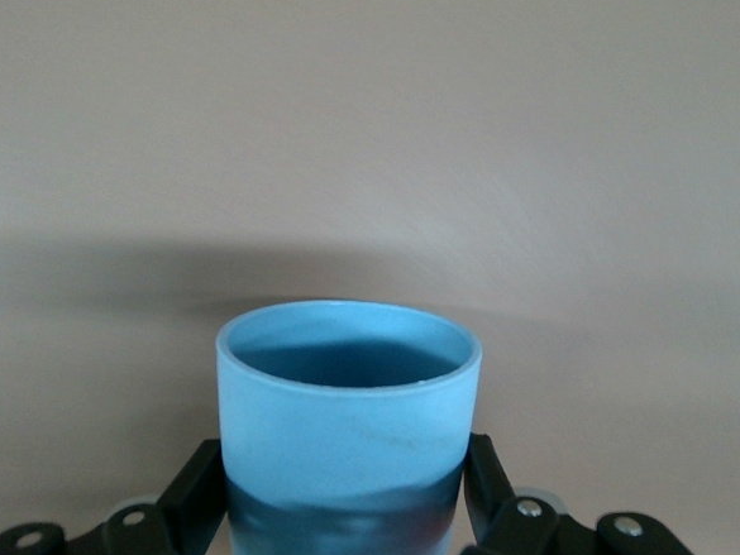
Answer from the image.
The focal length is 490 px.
### Quick one: depth of pixel [617, 84]?
20.7 centimetres

### Compared with pixel [472, 515], is pixel [462, 290] closer to the camera? (yes/no)
No

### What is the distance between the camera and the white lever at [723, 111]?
Not visible

